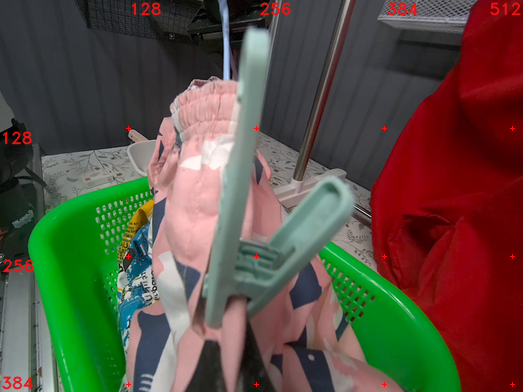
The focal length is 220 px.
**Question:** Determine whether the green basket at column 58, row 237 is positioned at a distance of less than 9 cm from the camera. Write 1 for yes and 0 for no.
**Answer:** 0

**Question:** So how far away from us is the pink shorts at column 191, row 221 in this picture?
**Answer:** 9.0 cm

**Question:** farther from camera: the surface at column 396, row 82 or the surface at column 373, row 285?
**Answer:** The surface at column 396, row 82

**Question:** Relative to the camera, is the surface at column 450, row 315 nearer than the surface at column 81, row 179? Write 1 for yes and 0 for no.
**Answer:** 1

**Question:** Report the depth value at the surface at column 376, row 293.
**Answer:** 24.8 cm

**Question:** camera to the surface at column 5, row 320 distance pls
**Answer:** 21.0 cm

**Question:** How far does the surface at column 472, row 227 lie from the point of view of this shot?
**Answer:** 27.0 cm

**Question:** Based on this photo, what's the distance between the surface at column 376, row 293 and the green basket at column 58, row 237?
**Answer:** 34.4 cm

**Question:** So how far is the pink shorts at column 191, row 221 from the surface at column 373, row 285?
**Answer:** 22.8 cm

